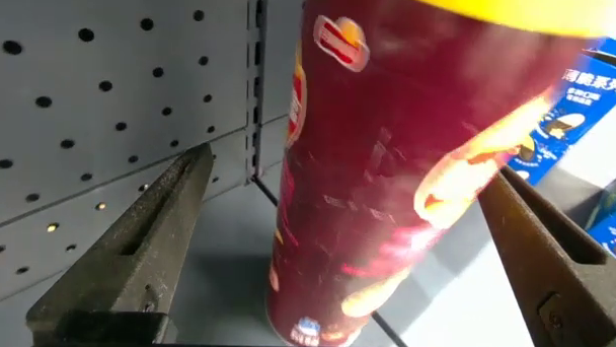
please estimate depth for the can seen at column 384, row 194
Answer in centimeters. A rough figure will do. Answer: ~9 centimeters
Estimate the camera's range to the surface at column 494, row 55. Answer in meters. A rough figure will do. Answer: ~0.06 meters
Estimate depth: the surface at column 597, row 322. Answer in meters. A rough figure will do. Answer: ~0.07 meters
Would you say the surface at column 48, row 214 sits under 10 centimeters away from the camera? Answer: No
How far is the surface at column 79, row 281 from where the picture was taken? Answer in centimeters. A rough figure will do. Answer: ~7 centimeters
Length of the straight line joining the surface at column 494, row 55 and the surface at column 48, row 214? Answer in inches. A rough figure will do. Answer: ~9 inches
